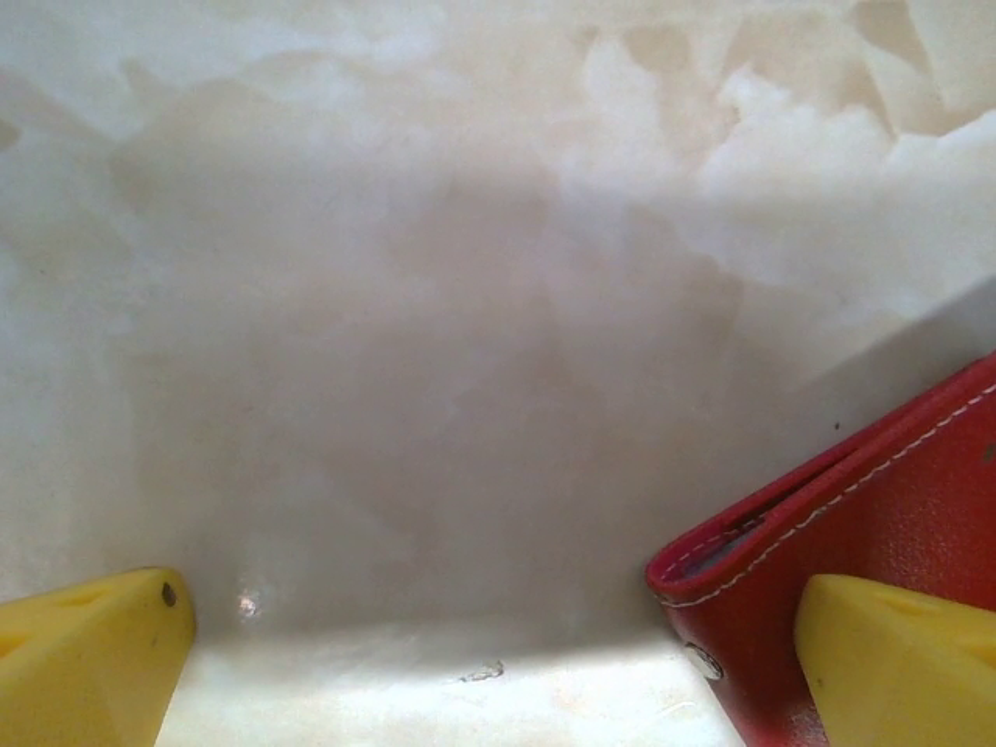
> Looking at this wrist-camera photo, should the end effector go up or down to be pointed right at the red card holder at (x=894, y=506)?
up
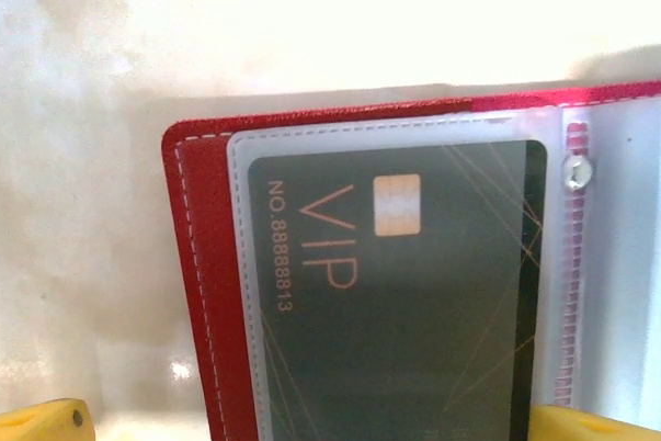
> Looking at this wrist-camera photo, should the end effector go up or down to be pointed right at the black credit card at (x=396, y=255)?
up
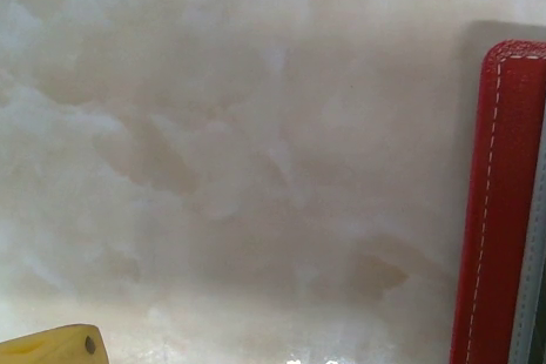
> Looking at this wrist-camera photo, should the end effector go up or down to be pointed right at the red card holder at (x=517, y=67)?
up
